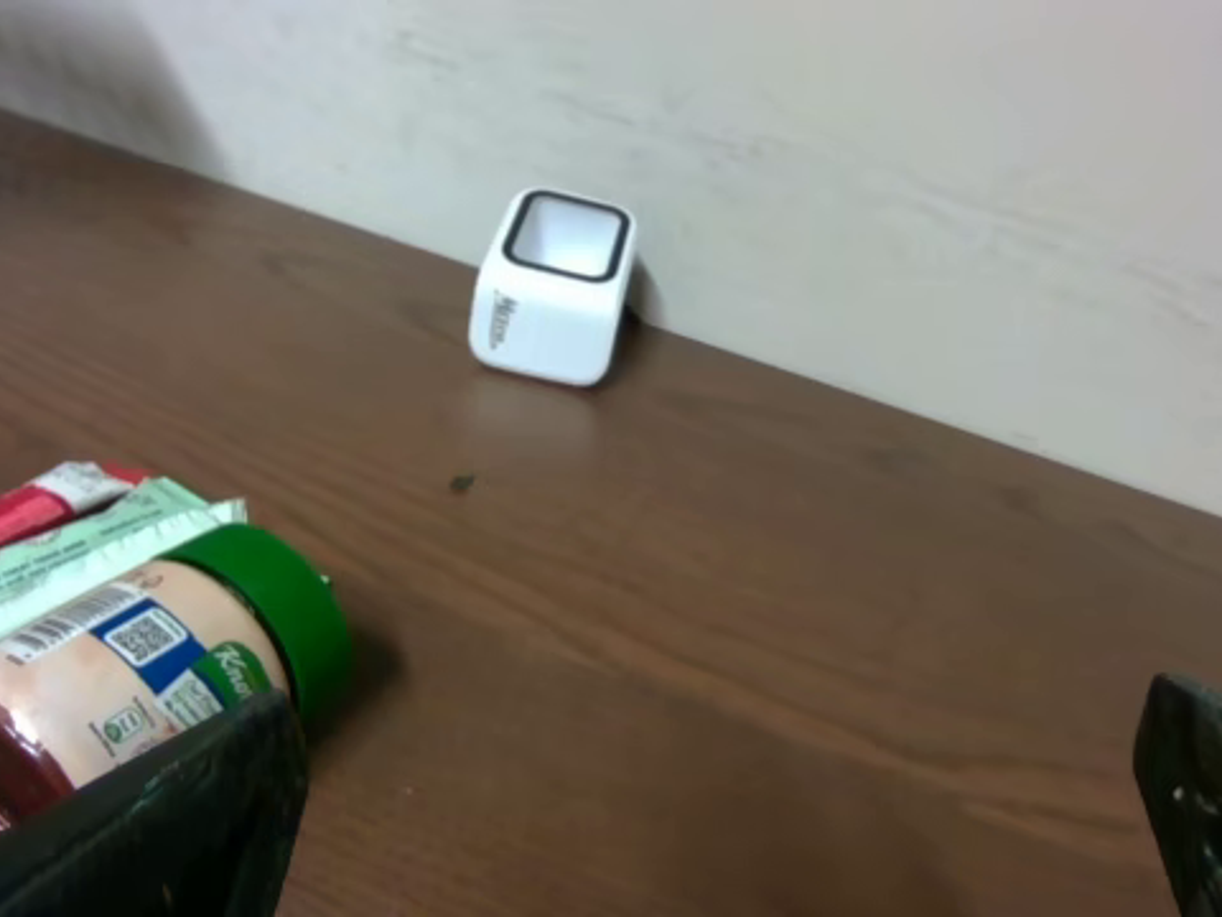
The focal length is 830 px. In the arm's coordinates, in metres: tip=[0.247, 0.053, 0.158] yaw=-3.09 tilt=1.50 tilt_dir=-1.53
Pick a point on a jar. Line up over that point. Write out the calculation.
Jar: pixel (131, 666)
Where the gripper would land: below the image
Error right in the image ≈ -0.125 m
Error up in the image ≈ 0.085 m
Image right, in the arm's axes = (cos(yaw), sin(yaw)) = (cos(-3.09), sin(-3.09)) = (-0.999, -0.052)
Image up, in the arm's axes = (-sin(yaw), cos(yaw)) = (0.052, -0.999)
Move = error right × image right + error up × image up = -0.125 × (-0.999, -0.052) + 0.085 × (0.052, -0.999) = (0.129, -0.078) m
Goal = tip + move = (0.247, 0.053) + (0.129, -0.078) = (0.376, -0.025) m
Length of the move = √(0.129² + (-0.078)²) = 0.151 m
Lined up before moving (within 0.02 m)? 0.151 ≥ 0.02, so no
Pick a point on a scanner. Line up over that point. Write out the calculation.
Scanner: pixel (556, 286)
Where the gripper would land: below the image
Error right in the image ≈ -0.074 m
Error up in the image ≈ 0.395 m
Image right, in the arm's axes = (cos(yaw), sin(yaw)) = (cos(-3.09), sin(-3.09)) = (-0.999, -0.052)
Image up, in the arm's axes = (-sin(yaw), cos(yaw)) = (0.052, -0.999)
Move = error right × image right + error up × image up = -0.074 × (-0.999, -0.052) + 0.395 × (0.052, -0.999) = (0.094, -0.391) m
Goal = tip + move = (0.247, 0.053) + (0.094, -0.391) = (0.341, -0.338) m
Length of the move = √(0.094² + (-0.391)²) = 0.402 m
Lined up before moving (within 0.02 m)? 0.402 ≥ 0.02, so no
